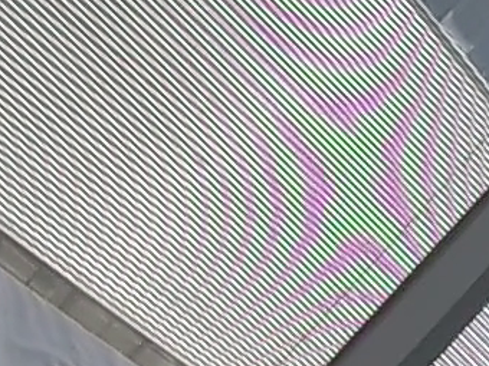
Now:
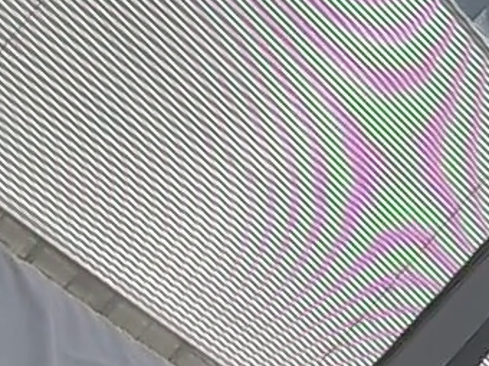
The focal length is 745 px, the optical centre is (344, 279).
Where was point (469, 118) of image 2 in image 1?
[433, 117]
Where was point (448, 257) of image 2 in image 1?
[406, 254]
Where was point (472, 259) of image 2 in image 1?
[431, 256]
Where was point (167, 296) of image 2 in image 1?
[121, 289]
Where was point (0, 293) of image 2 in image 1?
out of view
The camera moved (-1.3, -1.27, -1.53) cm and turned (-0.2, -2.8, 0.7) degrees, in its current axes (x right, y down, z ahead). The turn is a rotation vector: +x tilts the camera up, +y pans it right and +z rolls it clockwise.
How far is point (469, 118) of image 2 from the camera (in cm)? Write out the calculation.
In image 1: (433, 117)
Lens distortion: small
Corrected for the turn = (433, 117) rotated by (0.2, 2.8, -0.7) degrees = (468, 112)
Parallax in y = 112 - 118 = -6 px, too small to triangulate
Estimated depth ≈ 142.2 cm
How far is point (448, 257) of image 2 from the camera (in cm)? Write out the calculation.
In image 1: (406, 254)
Lens distortion: small
Corrected for the turn = (406, 254) rotated by (0.2, 2.8, -0.7) degrees = (443, 250)
Parallax in y = 250 - 257 = -7 px, too small to triangulate
Estimated depth ≈ 151.7 cm
